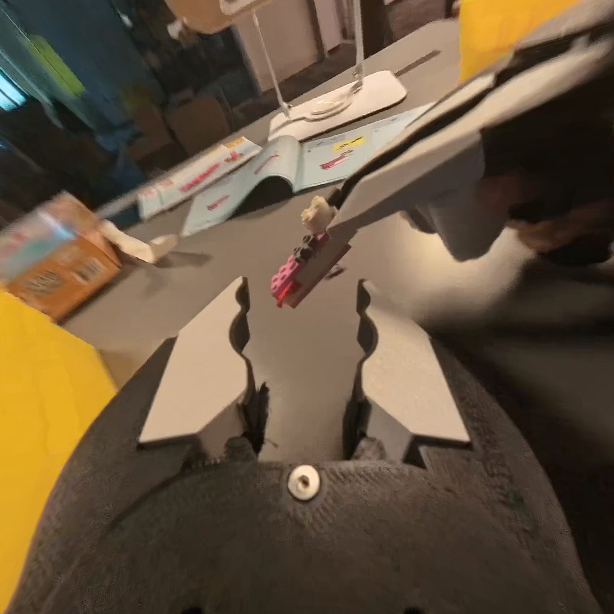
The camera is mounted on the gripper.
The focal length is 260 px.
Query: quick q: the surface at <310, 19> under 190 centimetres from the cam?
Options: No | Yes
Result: No
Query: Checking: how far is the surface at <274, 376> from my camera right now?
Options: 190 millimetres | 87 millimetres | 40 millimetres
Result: 190 millimetres
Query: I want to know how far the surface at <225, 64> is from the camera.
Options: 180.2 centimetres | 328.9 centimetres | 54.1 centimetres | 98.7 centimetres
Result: 328.9 centimetres
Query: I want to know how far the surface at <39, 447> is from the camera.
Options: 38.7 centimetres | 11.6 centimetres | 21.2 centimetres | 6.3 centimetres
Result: 11.6 centimetres
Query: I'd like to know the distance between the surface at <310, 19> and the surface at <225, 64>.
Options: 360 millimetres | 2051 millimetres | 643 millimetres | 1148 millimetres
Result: 1148 millimetres
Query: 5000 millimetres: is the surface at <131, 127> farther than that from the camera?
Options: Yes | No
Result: No
